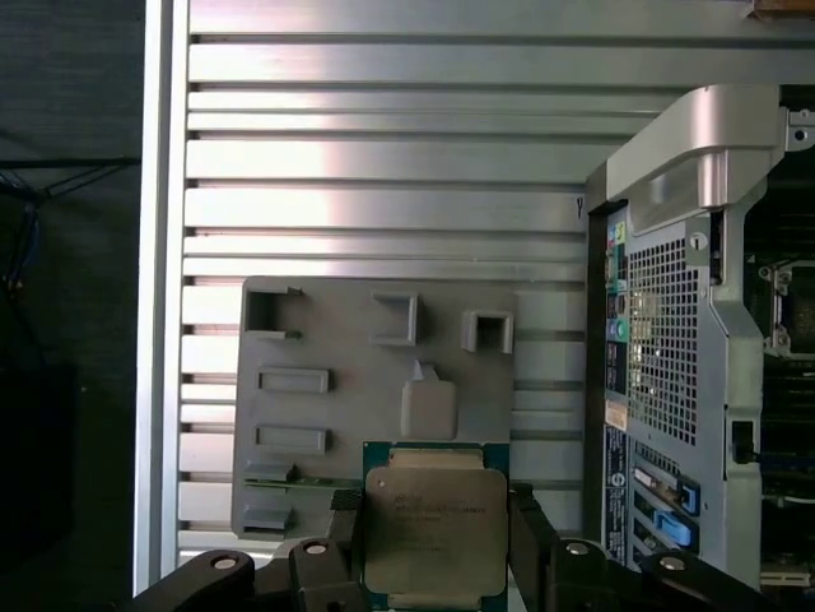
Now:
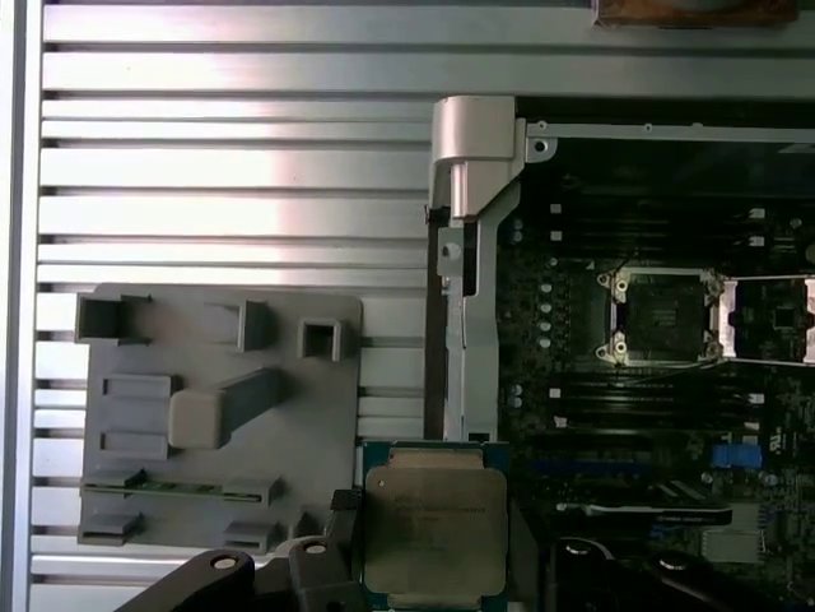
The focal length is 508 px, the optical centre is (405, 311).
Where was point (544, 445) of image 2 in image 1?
hidden
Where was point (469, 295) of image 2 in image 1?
[716, 284]
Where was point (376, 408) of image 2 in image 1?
[528, 402]
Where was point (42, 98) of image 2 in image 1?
[188, 90]
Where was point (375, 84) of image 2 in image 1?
[526, 77]
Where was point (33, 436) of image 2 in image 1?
[180, 431]
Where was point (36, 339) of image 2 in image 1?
[182, 333]
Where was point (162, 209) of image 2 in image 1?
[311, 201]
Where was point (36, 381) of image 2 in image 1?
[182, 376]
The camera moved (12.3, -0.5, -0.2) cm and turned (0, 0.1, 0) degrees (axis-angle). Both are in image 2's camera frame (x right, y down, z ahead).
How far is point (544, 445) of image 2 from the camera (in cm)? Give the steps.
Match in image 1: hidden, so can't triangulate
Depth ≈ 38.2 cm
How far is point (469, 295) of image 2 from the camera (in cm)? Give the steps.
Match in image 1: (716, 284)
Lens distortion: small
Corrected for the turn = (716, 284) rotated by (0, -0.1, 0) degrees = (715, 284)
Parallax in x = 715 − 469 = 246 px
Pixels from centre = 715 − 405 = 310 px
Depth = (focal length × move right − pixels from centre × move ahead) ÷ parallax = (508 × 12.3 − 310 × (-0.2)) ÷ 246 = (6248.4 − (-62)) ÷ 246 = 6310.4 ÷ 246 = 25.7 cm
